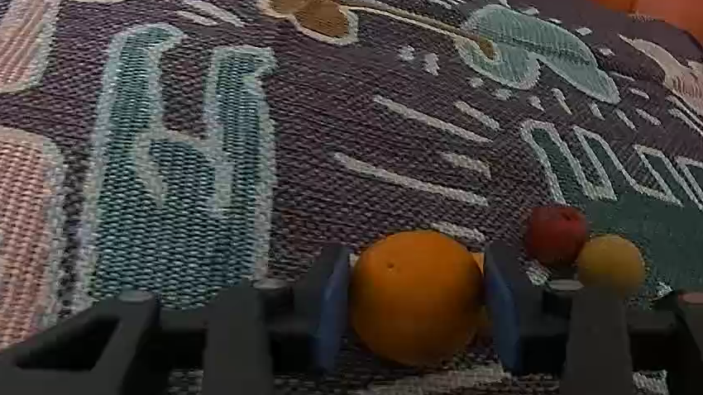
**Question:** Of the orange at (x=415, y=288) or the small red fruit at (x=557, y=229), which one would someone be wrong to call the one on the right in this photo?
A. the small red fruit B. the orange
**Answer:** B.

**Question:** Which direction should a lid resting on the orange at (x=415, y=288) be shifted in the image to cover the brownish-yellow fruit at (x=608, y=259) instead, right or left?
A. right B. left
**Answer:** A.

**Question:** The patterned woven cloth at (x=56, y=91) would fall on which page of a book spread, left or right, if the image is printed as-is?
A. right B. left
**Answer:** B.

